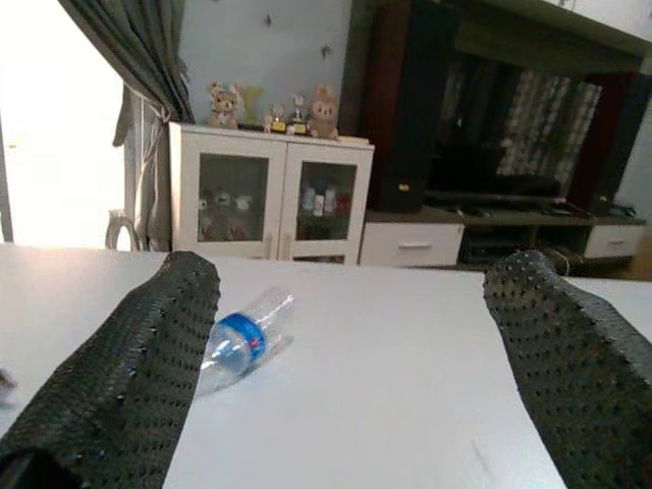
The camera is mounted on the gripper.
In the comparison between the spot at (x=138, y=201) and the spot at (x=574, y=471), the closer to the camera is the spot at (x=574, y=471).
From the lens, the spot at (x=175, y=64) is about 130 cm away.
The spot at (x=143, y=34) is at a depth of 124 cm.
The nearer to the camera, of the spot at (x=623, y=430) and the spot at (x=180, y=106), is the spot at (x=623, y=430).
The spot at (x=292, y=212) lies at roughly 137 cm from the camera.
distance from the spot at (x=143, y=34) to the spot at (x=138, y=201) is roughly 52 cm
